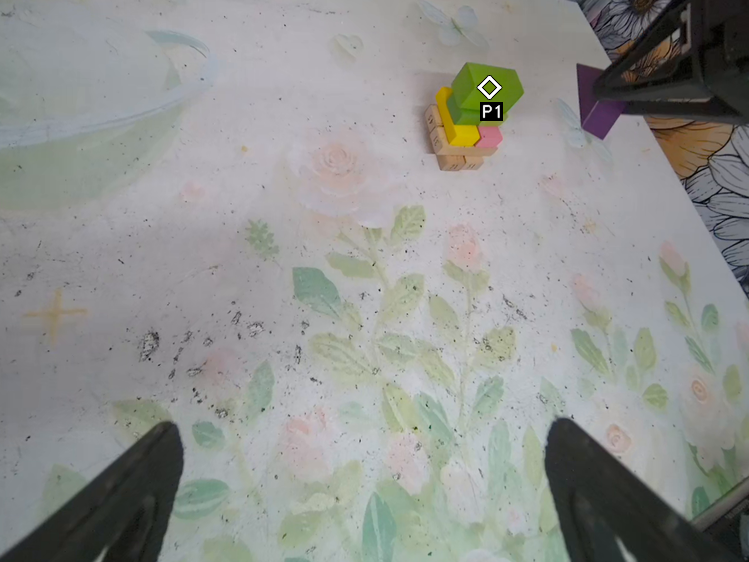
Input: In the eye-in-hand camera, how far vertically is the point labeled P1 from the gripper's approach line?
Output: up 4.1 cm
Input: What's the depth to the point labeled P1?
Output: 35.7 cm
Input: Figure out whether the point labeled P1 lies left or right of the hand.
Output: right
